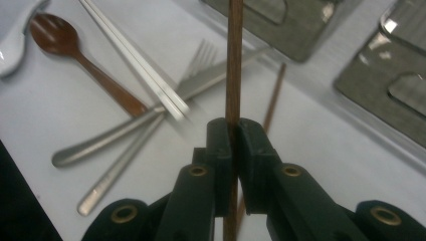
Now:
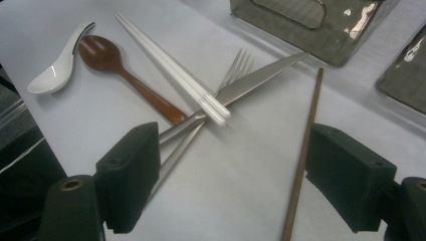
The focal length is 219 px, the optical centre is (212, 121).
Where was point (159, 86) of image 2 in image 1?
[119, 75]
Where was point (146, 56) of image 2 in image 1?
[107, 41]
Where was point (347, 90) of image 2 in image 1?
[306, 87]
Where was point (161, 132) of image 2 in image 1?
[119, 124]
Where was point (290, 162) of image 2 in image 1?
hidden
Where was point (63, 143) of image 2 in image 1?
[14, 132]
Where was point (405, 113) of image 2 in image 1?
[356, 112]
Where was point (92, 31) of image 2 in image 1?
[47, 8]
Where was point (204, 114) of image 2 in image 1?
[163, 108]
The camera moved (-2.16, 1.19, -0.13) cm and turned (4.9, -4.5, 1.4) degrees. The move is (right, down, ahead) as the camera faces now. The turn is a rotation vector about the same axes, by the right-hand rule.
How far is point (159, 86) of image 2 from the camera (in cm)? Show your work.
Match in image 1: (119, 75)
Lens distortion: small
Without the rotation = (119, 75) rotated by (-4.9, 4.5, -1.4) degrees = (139, 97)
Parallax in x = 139 - 159 = -20 px
Pixels from centre = 139 - 212 = -73 px
Depth = (focal length · move right - pixels from centre · move ahead) / parallax = (219 · (-2.16) - (-73) · (-0.13)) / (-20) = (-473.04 - 9.49) / (-20) = -482.53 / (-20) = 24.1 cm
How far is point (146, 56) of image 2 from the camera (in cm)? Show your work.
Match in image 1: (107, 41)
Lens distortion: small
Without the rotation = (107, 41) rotated by (-4.9, 4.5, -1.4) degrees = (128, 66)
Parallax in x = 128 - 146 = -18 px
Pixels from centre = 128 - 212 = -84 px
Depth = (focal length · move right - pixels from centre · move ahead) / parallax = (219 · (-2.16) - (-84) · (-0.13)) / (-18) = (-473.04 - 10.92) / (-18) = -483.96 / (-18) = 26.9 cm
